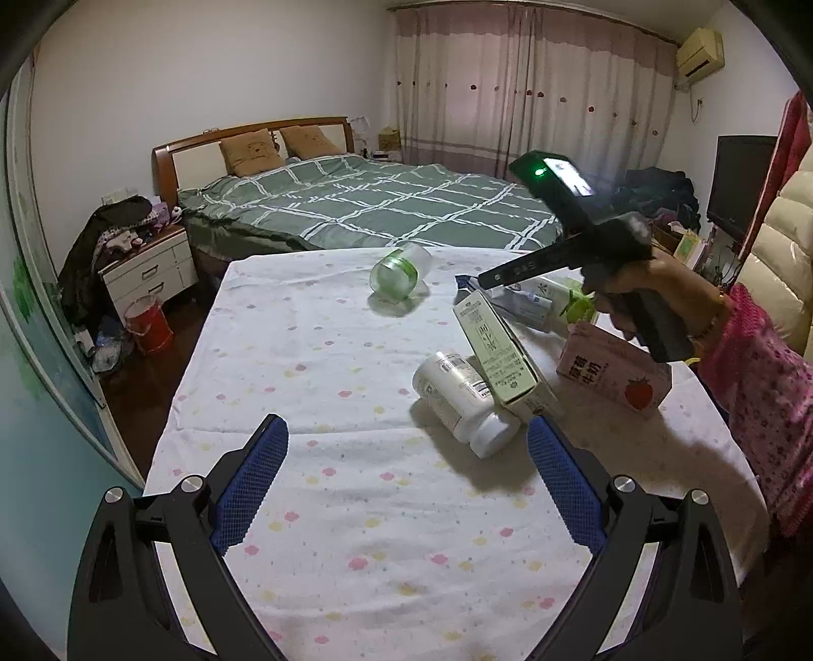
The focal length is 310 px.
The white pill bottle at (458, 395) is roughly 42mm across.
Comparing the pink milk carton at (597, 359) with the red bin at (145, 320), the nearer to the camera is the pink milk carton.
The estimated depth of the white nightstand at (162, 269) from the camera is 1352mm.
